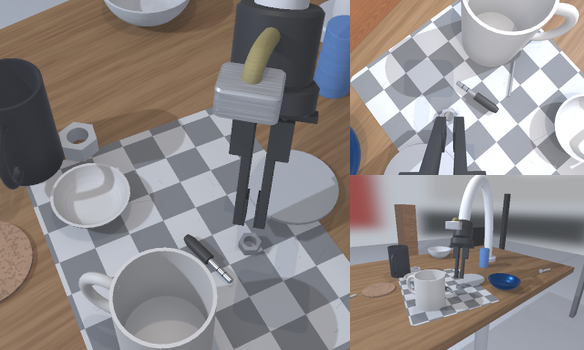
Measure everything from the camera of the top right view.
The real-world distance between the coaster seen at (413, 164) and the nut seen at (452, 111) is approximately 3 inches.
The 3D distance between the plug seen at (479, 98) and the bowl seen at (577, 127) comes to 5 inches.
Judging by eye, the nut seen at (452, 111) is 7 inches from the camera.
The range from the camera to the plug seen at (479, 98) is 7 inches.
Measured from the camera, the coaster seen at (413, 164) is 7 inches away.
The segment joining the mug seen at (509, 18) and the point at (424, 92) has a length of 6 inches.
The distance from the point at (399, 28) to the point at (485, 118) is 7 inches.
The image puts the mug seen at (509, 18) at a depth of 8 inches.
